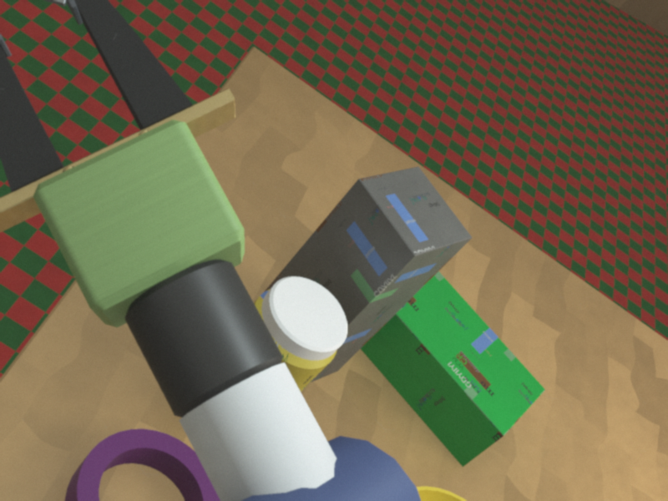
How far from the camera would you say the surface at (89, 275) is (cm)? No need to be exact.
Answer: 38 cm
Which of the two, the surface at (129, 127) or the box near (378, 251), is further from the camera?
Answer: the surface at (129, 127)
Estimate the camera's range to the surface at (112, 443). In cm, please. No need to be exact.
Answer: 67 cm
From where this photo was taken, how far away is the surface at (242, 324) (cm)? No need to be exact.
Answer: 39 cm
